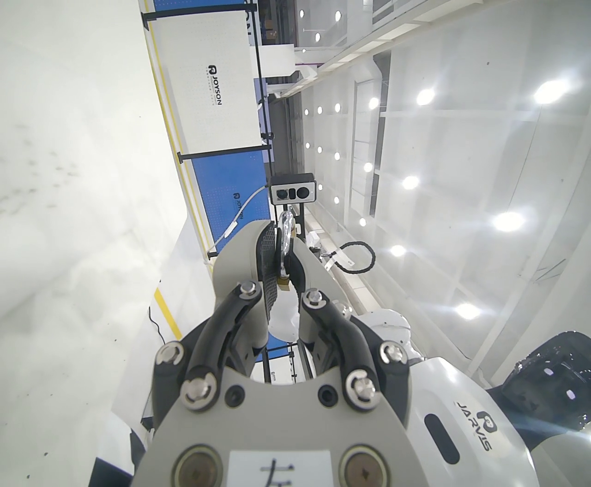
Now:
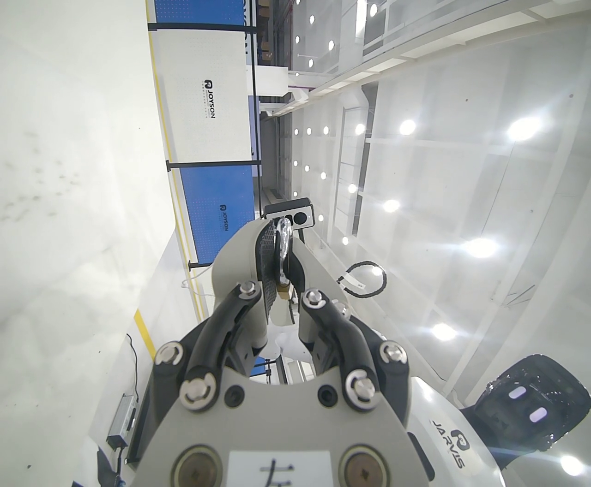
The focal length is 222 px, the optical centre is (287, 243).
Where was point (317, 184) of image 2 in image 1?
[331, 166]
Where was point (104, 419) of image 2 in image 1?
[137, 401]
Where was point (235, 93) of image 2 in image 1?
[240, 77]
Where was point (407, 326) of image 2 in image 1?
[430, 306]
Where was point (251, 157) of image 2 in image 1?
[261, 142]
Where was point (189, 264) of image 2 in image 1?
[208, 254]
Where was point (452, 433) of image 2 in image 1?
[478, 415]
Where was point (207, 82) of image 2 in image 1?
[210, 67]
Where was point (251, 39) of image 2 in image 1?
[252, 18]
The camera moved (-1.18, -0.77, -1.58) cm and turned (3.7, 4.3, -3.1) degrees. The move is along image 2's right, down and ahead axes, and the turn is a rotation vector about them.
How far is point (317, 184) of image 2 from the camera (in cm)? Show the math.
Match in image 1: (331, 166)
Lens distortion: small
With the camera's turn undone = (331, 166) rotated by (-3.7, -4.3, 3.1) degrees = (317, 185)
Shift in y = 185 - 184 = 1 px, too small to triangulate
Estimated depth ≈ 718.4 cm
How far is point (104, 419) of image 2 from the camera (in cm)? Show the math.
Match in image 1: (137, 401)
Lens distortion: too large to triangulate
Estimated depth ≈ 113.0 cm
